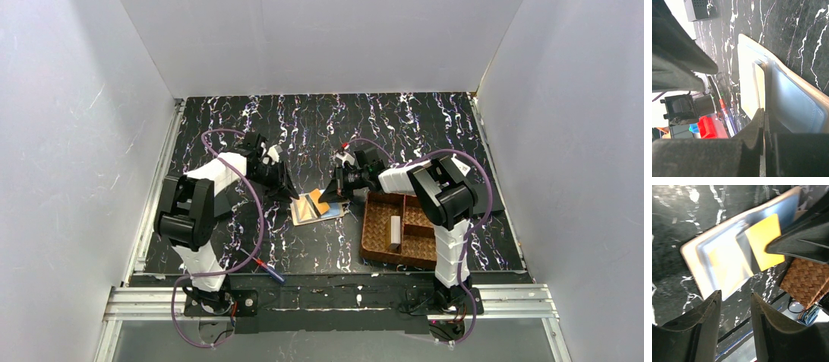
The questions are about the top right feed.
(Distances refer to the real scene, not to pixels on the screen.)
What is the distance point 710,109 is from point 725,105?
3.94 inches

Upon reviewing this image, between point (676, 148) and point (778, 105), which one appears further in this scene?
point (778, 105)

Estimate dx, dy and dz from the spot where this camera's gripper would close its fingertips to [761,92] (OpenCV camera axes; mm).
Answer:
(4, -15, 10)

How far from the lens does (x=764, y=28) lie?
14.6 cm

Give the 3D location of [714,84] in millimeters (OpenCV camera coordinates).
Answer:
(-79, -12, 520)

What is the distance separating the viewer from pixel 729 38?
0.253m

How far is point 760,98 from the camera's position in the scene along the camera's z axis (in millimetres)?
166

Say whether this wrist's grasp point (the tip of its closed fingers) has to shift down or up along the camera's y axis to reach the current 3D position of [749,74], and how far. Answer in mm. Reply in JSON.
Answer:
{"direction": "up", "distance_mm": 35}

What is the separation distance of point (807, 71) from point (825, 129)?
0.041 metres

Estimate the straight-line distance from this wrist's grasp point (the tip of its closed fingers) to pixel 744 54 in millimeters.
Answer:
70

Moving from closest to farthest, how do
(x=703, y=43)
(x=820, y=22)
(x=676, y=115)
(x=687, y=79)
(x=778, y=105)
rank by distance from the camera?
(x=820, y=22) < (x=778, y=105) < (x=687, y=79) < (x=676, y=115) < (x=703, y=43)

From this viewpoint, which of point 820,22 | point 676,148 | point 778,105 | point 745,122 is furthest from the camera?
point 745,122

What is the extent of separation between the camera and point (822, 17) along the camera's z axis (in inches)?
3.30

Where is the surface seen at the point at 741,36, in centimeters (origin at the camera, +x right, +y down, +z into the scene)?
(0.2, -6.4, 20.0)

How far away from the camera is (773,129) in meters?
0.089

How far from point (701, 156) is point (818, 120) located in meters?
0.087

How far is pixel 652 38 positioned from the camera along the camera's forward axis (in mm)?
198

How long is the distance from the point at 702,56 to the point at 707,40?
25.7 cm

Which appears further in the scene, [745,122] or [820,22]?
[745,122]

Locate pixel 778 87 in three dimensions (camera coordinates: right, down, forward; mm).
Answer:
(33, -1, 139)

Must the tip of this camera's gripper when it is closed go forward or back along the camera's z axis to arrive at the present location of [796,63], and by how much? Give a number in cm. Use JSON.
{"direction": "back", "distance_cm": 3.3}

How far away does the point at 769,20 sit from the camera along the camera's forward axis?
0.442 feet

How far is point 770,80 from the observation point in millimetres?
148

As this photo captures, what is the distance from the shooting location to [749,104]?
205mm

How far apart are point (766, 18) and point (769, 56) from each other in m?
0.033

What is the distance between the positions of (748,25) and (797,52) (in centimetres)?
8.4
